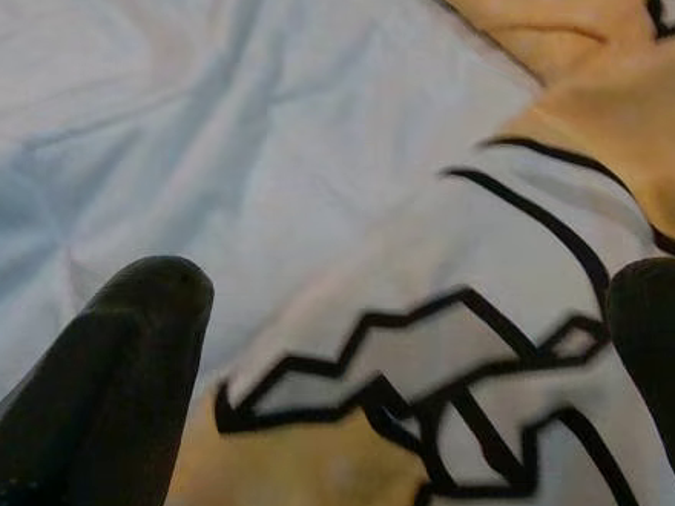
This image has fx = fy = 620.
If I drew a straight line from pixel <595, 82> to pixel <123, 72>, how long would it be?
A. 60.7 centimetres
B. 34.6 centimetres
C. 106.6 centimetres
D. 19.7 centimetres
D

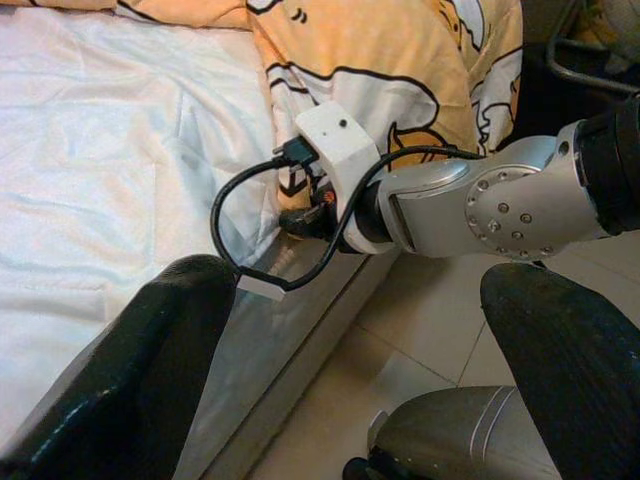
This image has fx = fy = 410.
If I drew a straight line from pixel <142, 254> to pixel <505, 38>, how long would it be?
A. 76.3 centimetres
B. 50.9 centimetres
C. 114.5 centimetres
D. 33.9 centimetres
A

